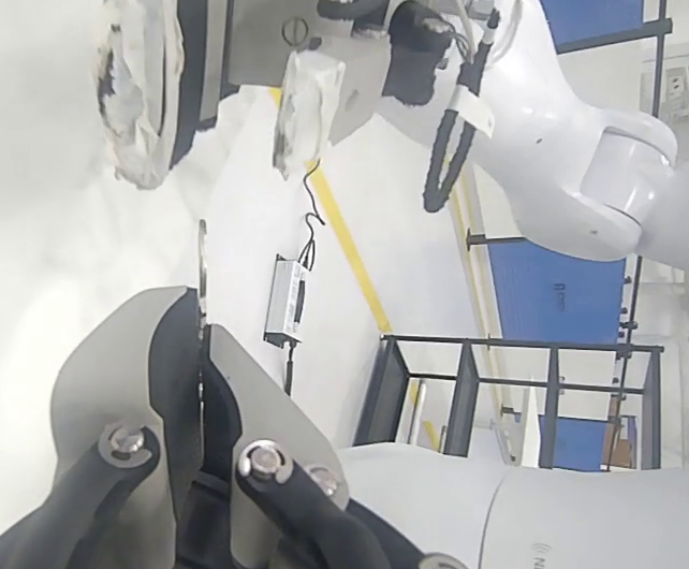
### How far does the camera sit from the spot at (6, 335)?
around 197 mm

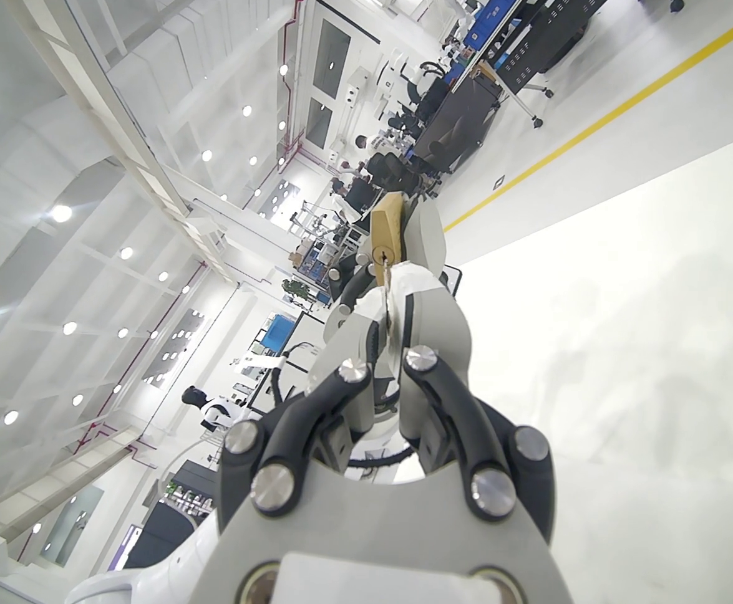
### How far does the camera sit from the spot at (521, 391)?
around 359 mm

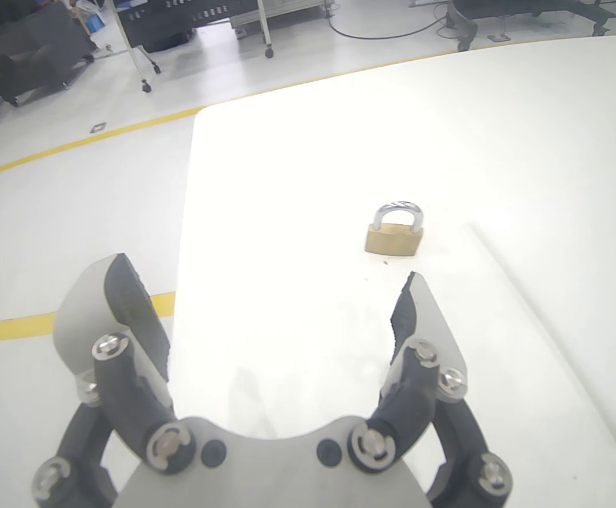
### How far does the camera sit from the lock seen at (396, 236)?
around 245 mm

